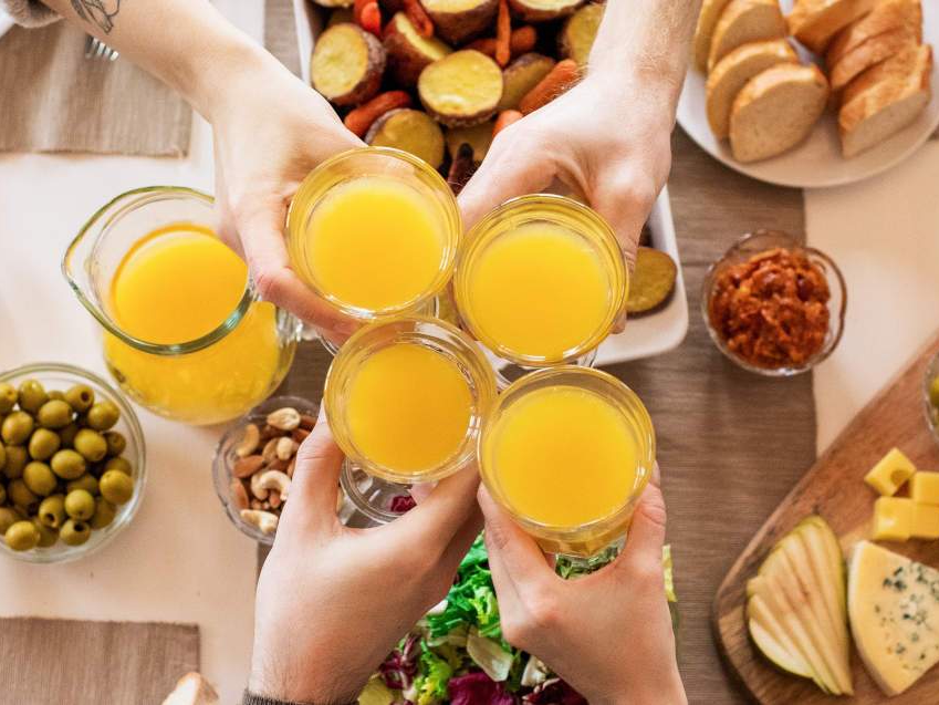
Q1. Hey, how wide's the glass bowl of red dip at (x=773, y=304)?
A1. ~9.5 cm

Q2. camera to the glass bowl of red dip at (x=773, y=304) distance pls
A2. ~96.0 cm

